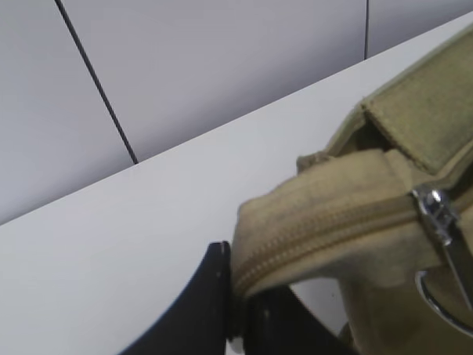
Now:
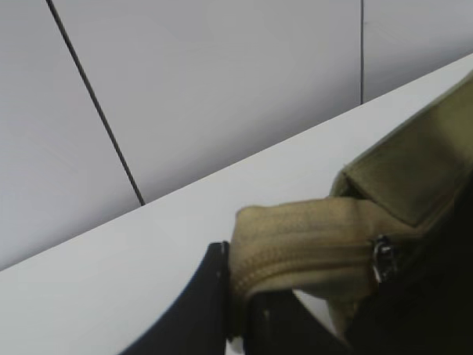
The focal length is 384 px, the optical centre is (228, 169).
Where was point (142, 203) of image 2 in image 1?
[135, 161]
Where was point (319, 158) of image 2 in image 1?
[322, 114]
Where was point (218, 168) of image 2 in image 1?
[214, 126]
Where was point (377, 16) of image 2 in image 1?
out of view
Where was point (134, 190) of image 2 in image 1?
[127, 148]
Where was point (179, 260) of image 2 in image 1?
[174, 219]
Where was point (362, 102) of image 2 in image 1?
[366, 56]
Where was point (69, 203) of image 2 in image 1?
[57, 160]
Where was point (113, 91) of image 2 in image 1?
[99, 38]
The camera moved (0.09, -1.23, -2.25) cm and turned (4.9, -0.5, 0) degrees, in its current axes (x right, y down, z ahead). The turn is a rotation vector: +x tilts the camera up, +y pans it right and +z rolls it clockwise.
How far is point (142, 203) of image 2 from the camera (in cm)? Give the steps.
In image 1: (135, 161)
Lens distortion: small
Without the rotation = (135, 161) rotated by (-4.9, 0.5, 0) degrees = (138, 194)
Parallax in y = 194 - 203 = -9 px, too small to triangulate
Depth ≈ 51.4 cm
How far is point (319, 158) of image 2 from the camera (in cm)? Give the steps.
In image 1: (322, 114)
Lens distortion: small
Without the rotation = (322, 114) rotated by (-4.9, 0.5, 0) degrees = (325, 147)
Parallax in y = 147 - 158 = -11 px
Pixels from centre = 147 - 169 = -22 px
Depth = (focal length × move down - pixels from centre × move ahead) / parallax = (384 × (-1.23) - (-22) × (-2.25)) / (-11) = (-472.32 - 49.5) / (-11) = -521.82 / (-11) = 47.4 cm
